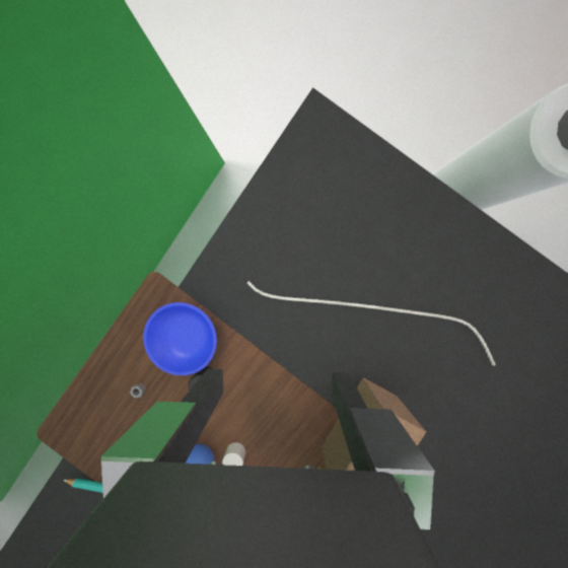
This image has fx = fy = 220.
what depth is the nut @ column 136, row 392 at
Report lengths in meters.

About 0.258m.

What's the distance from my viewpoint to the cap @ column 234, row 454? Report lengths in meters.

About 0.245m.

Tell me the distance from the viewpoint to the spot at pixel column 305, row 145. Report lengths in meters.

About 0.236m.

